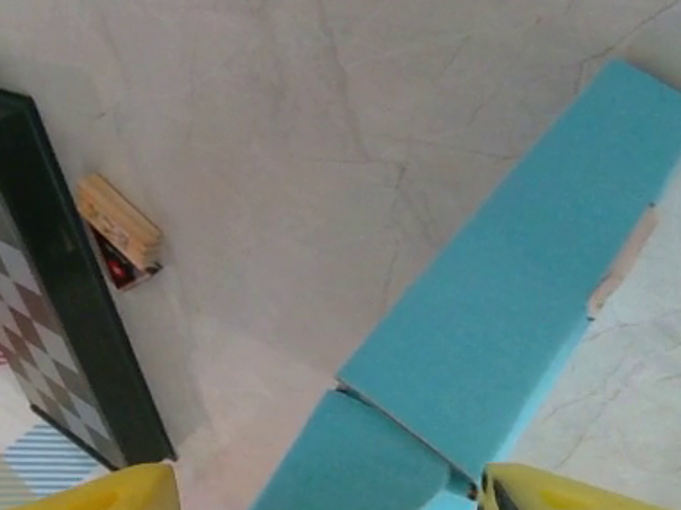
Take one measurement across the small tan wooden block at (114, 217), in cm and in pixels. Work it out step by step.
True span ≈ 6.6 cm
Endpoints: (78, 184), (159, 258)
Apparent span = √((159 − 78)² + (258 − 184)²) = 110 px
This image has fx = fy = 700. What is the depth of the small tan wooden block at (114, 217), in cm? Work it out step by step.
Distance = focal length × true span ÷ apparent span = 700 × 6.6 ÷ 110 = 42.0 cm
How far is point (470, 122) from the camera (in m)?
0.235
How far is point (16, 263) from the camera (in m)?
0.493
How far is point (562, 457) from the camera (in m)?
0.296
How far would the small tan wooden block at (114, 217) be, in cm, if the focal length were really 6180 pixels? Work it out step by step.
Distance = focal length × true span ÷ apparent span = 6180 × 6.6 ÷ 110 = 370.8 cm
